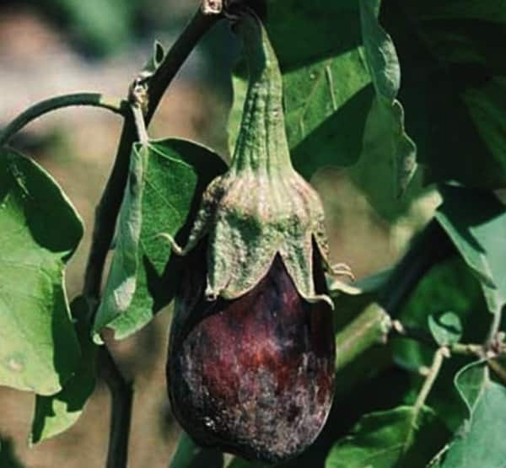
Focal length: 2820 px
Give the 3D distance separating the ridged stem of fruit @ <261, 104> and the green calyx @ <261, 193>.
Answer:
roughly 4 centimeters
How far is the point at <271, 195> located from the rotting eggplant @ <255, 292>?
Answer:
roughly 4 centimeters
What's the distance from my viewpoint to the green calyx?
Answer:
roughly 118 centimeters
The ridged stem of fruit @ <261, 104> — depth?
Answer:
roughly 118 centimeters
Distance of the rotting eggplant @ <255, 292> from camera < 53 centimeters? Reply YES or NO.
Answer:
NO
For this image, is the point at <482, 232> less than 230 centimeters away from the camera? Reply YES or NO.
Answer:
YES
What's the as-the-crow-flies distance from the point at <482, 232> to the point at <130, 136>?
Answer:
roughly 20 centimeters
